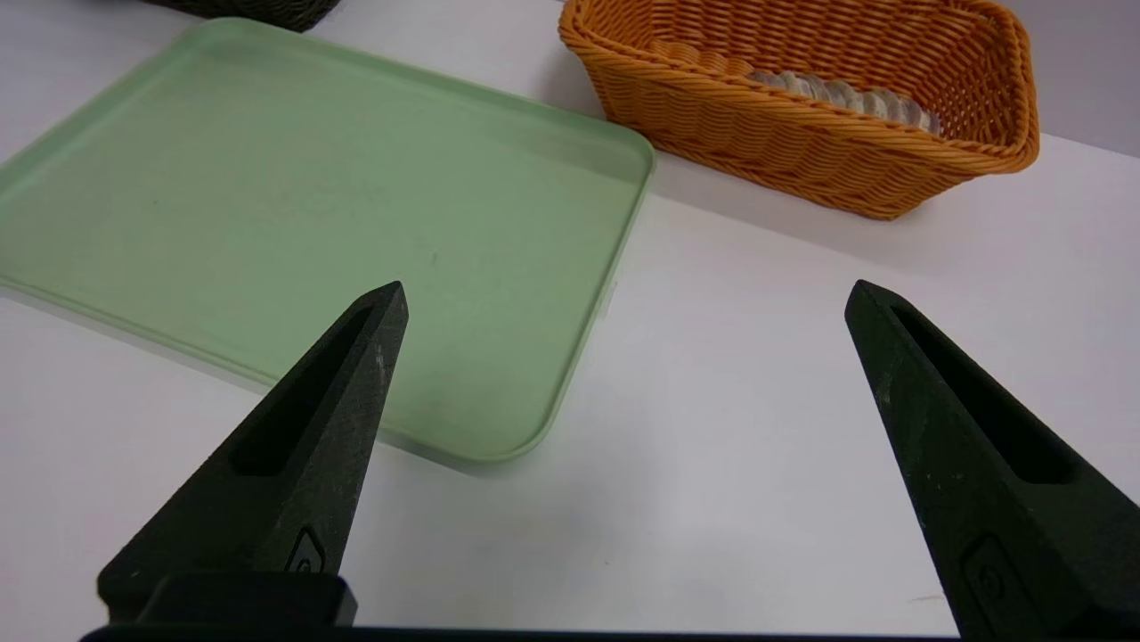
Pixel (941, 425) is 209 mm above the table.
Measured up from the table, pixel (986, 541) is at 211 mm.
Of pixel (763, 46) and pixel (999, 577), pixel (999, 577) is higher.
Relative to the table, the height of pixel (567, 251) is 0 mm.
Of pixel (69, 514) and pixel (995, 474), pixel (995, 474) is higher.
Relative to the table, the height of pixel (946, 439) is 209 mm.
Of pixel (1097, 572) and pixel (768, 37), pixel (1097, 572) is higher.
